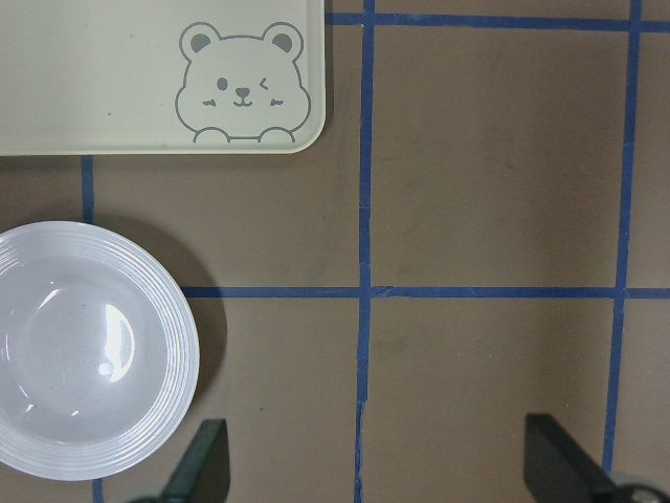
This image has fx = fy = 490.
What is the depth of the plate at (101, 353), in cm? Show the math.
Physical size ≈ 21.6 cm
Opposite edges: (99, 228), (99, 477)
Apparent size = 477 - 228 = 249 px
Distance from the camera = focal length × physical size / apparent size = 490 × 21.6 / 249 = 42.5 cm
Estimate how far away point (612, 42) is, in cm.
42.7
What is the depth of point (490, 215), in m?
0.44
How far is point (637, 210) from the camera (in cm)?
44.2
